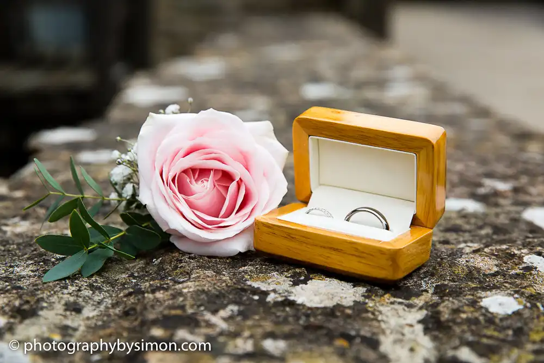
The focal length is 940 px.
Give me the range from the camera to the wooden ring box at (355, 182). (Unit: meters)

About 0.479m

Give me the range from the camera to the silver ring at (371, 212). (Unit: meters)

About 0.455m

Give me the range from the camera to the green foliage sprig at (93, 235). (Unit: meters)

About 0.470m

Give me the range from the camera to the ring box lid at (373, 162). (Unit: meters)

About 0.469m

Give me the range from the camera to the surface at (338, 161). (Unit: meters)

About 0.478m

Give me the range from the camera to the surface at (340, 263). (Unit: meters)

About 0.438m

